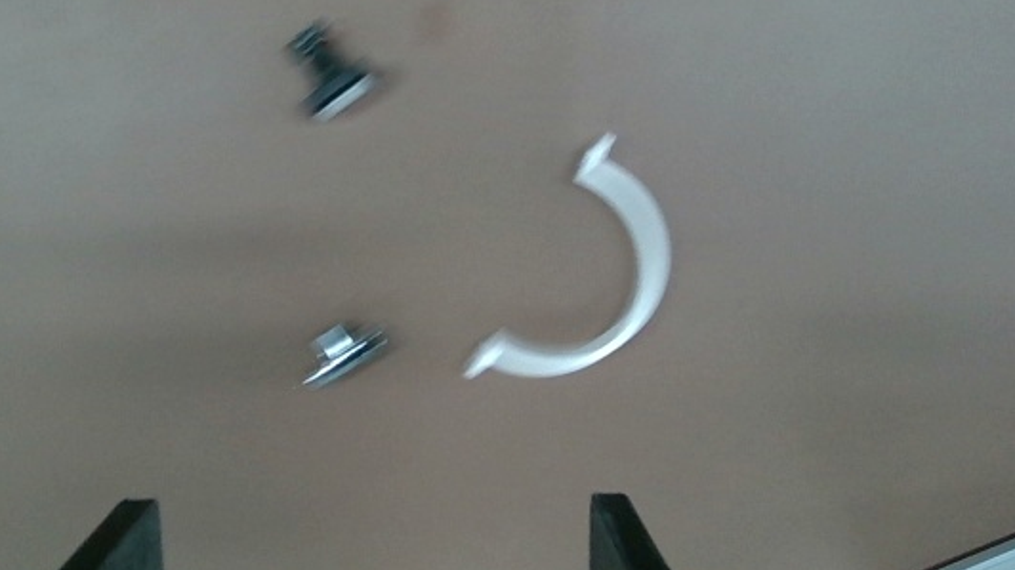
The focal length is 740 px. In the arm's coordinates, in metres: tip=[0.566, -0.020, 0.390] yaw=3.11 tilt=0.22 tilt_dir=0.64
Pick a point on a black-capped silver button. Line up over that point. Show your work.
Black-capped silver button: at (334, 75)
Going straight down, the gripper lands at: (504, 199)
Error right in the image ≈ -0.123 m
Error up in the image ≈ 0.093 m
Image right, in the arm's axes = (cos(yaw), sin(yaw)) = (cos(3.11), sin(3.11)) = (-1.000, 0.032)
Image up, in the arm's axes = (-sin(yaw), cos(yaw)) = (-0.032, -1.000)
Move = error right · image right + error up · image up = -0.123 · (-1.000, 0.032) + 0.093 · (-0.032, -1.000) = (0.120, -0.097) m
Goal = tip + move = (0.566, -0.020) + (0.120, -0.097) = (0.686, -0.117) m
Distance to move = √(0.120² + (-0.097)²) = 0.154 m
Lined up to begin with (within 0.02 m)? 0.154 ≥ 0.02, so no
